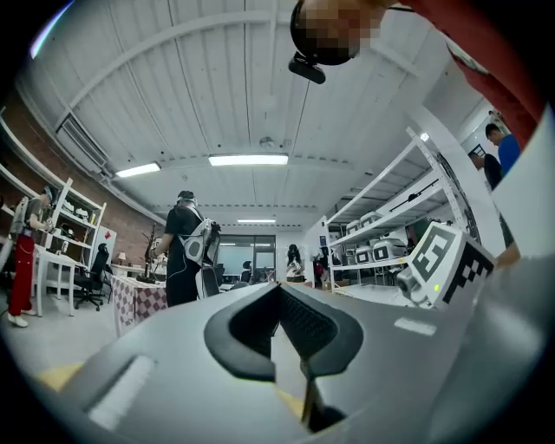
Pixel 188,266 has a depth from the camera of 0.87 m.
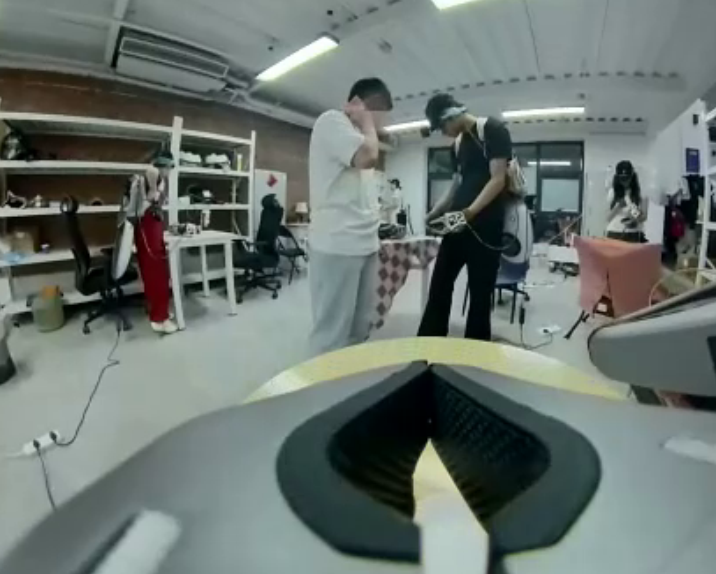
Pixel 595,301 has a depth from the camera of 1.35 m.
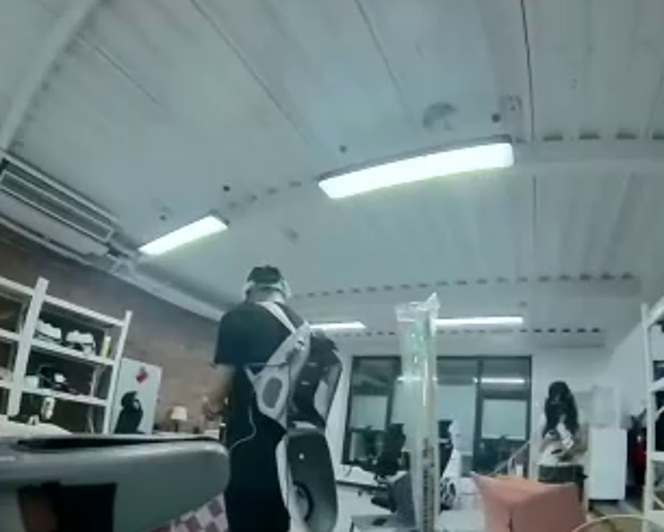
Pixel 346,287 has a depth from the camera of 4.32 m.
